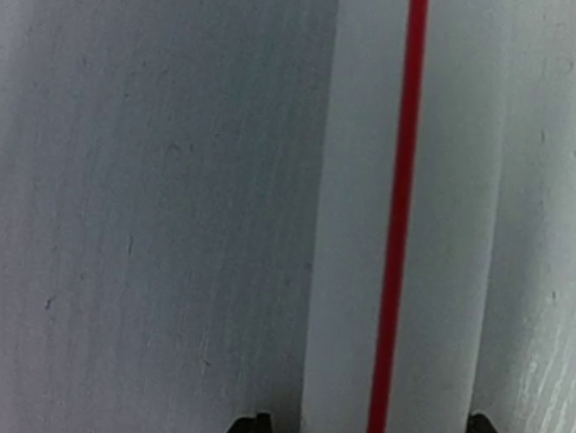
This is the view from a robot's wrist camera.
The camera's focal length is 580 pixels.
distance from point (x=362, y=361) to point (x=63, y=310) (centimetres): 5.5
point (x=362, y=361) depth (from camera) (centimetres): 7.7
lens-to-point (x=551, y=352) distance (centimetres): 9.6
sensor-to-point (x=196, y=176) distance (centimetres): 9.4
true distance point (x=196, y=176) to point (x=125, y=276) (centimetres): 2.2
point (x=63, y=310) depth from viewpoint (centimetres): 9.9
